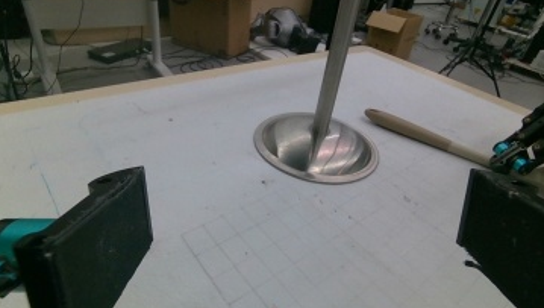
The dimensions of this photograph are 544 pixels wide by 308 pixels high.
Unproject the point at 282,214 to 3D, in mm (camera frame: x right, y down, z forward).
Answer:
(9, 55, 296)

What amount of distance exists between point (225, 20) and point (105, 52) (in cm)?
79.5

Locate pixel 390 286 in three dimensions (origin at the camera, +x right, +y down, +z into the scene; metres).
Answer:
(0.090, 0.100, 0.246)

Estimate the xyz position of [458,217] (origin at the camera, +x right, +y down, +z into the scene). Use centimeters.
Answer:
(18.3, 6.3, 32.1)

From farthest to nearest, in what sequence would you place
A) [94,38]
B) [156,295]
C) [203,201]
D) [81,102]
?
[94,38], [81,102], [203,201], [156,295]

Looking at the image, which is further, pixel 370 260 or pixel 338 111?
pixel 338 111

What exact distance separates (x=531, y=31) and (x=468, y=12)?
0.621 m

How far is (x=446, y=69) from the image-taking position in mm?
2705

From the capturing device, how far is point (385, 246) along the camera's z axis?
0.279 metres

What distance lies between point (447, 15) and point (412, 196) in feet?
13.062

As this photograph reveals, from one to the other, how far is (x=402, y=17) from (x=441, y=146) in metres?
2.654

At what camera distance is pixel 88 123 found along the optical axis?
37.8cm

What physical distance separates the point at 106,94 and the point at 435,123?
467 mm

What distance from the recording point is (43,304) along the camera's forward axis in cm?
5.4

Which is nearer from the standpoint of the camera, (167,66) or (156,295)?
(156,295)

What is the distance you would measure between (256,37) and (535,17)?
9.900 feet

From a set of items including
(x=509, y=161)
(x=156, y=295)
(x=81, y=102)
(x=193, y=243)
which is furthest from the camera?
(x=81, y=102)

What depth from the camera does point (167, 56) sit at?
2.232 m

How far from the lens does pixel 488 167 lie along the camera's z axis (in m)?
0.401

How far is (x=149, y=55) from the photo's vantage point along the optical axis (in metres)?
2.149

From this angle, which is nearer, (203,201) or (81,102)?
(203,201)

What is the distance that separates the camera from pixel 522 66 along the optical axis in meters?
2.973

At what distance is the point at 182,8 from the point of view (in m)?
2.269
